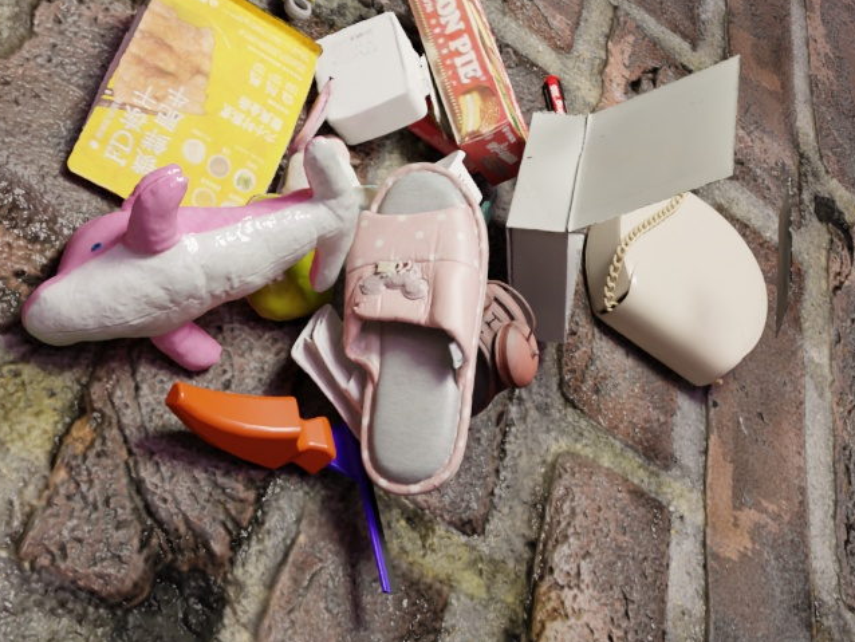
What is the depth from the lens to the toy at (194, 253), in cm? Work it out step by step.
Edges: (42, 342), (344, 143)
Real span parallel to the image plane ≈ 27.7 cm
Span in the image = √((344 - 42)² + (342 - 143)²) = 362 px
Focal length ≈ 1230 px
Distance from the camera = focal length × real span / span in the image = 1230 × 27.7 / 362 = 94.1 cm
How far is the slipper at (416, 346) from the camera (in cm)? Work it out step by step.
Edges: (423, 163), (402, 493)
Real span parallel to the image plane ≈ 26.0 cm
Span in the image = √((423 - 402)² + (493 - 163)²) = 331 px
Distance from the camera = focal length × real span / span in the image = 1230 × 26.0 / 331 = 96.6 cm
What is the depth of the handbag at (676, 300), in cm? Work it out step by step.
Edges: (594, 225), (757, 343)
Real span parallel to the image plane ≈ 22.2 cm
Span in the image = √((757 - 594)² + (343 - 225)²) = 201 px
Distance from the camera = focal length × real span / span in the image = 1230 × 22.2 / 201 = 135.9 cm
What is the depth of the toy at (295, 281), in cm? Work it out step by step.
Edges: (246, 300), (314, 251)
Real span parallel to the image plane ≈ 7.0 cm
Span in the image = √((314 - 246)² + (300 - 251)²) = 84 px
Distance from the camera = focal length × real span / span in the image = 1230 × 7.0 / 84 = 102.5 cm
